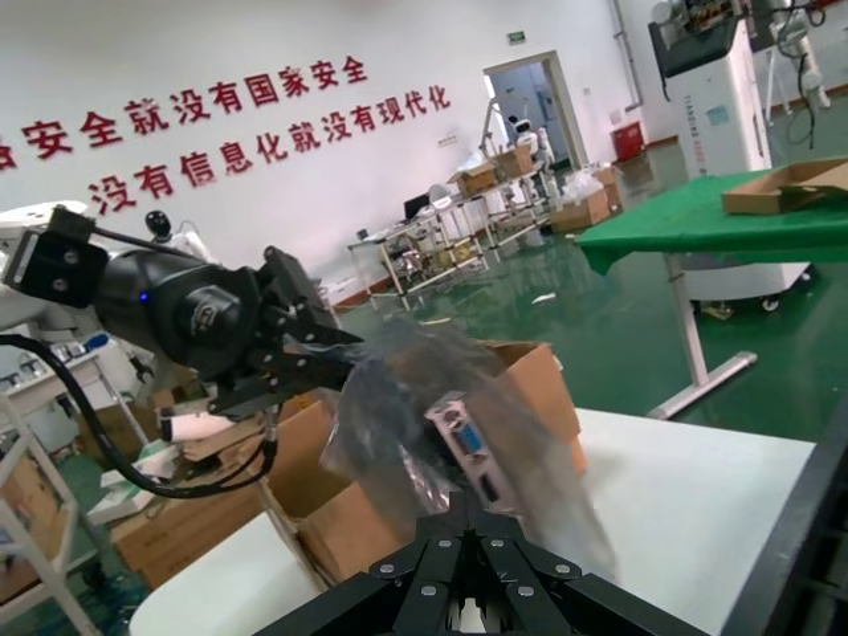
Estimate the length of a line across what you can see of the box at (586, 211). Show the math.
Real span ≈ 55.4 cm
Edge pixels: (551, 227), (607, 203)
Span in pixels = sqrt((607 - 551)^2 + (227 - 203)^2) = 61 px
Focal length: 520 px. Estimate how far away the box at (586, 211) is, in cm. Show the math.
Distance from the camera = focal length * real span / span in pixels = 520 * 55.4 / 61 = 472.3 cm
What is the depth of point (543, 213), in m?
5.346
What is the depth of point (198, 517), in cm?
179.7
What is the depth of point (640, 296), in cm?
294.2
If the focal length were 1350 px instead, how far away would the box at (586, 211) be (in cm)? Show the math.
Distance from the camera = focal length * real span / span in pixels = 1350 * 55.4 / 61 = 1226.1 cm
